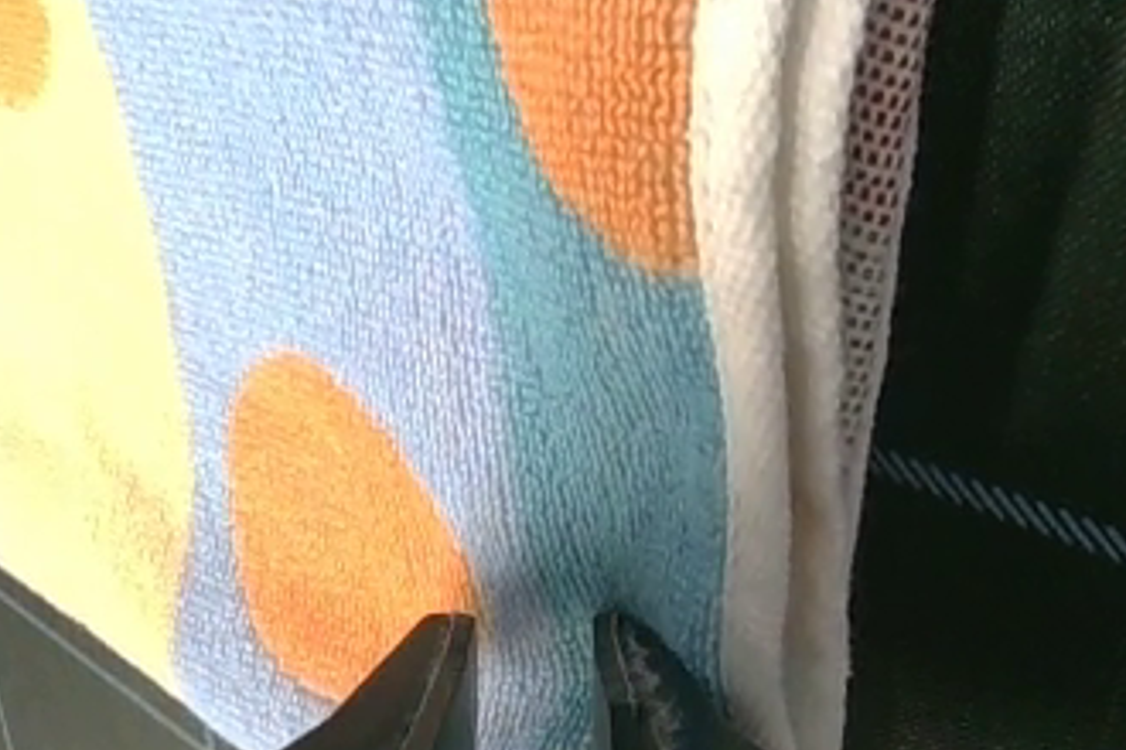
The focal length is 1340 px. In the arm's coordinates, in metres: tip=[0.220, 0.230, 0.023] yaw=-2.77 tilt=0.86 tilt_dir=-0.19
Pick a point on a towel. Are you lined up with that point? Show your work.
Towel: at (363, 110)
Going straight down, the gripper lands at: (529, 654)
Gap right in the image ≈ -0.016 m
Gap up in the image ≈ 0.058 m
Image right, in the arm's axes = (cos(yaw), sin(yaw)) = (cos(-2.77), sin(-2.77)) = (-0.932, -0.363)
Image up, in the arm's axes = (-sin(yaw), cos(yaw)) = (0.363, -0.932)
Move = gap right × image right + gap up × image up = -0.016 × (-0.932, -0.363) + 0.058 × (0.363, -0.932) = (0.036, -0.048) m
New position = tip + move = (0.220, 0.230) + (0.036, -0.048) = (0.256, 0.182) m
Distance to move = √(0.036² + (-0.048)²) = 0.060 m
Lined up (within 0.02 m)? 0.060 ≥ 0.02, so no
